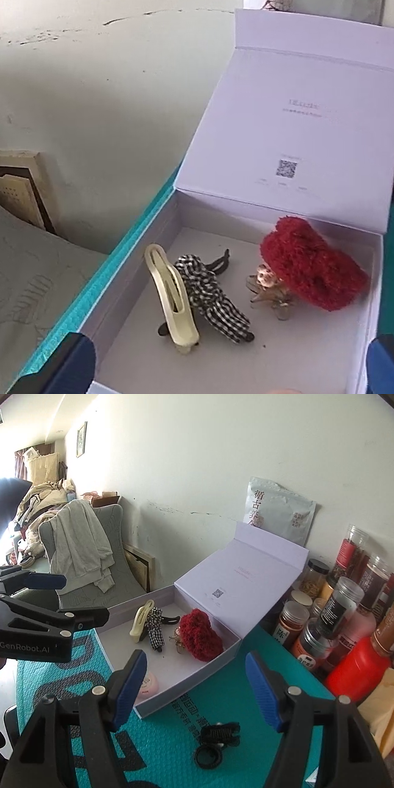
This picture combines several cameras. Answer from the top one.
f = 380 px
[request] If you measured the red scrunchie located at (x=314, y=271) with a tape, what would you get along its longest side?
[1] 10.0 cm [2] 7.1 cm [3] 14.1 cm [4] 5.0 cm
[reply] [1]
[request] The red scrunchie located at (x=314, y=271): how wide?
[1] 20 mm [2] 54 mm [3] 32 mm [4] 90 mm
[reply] [2]
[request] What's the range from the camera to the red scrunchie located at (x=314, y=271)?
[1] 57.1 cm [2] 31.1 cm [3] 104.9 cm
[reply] [2]
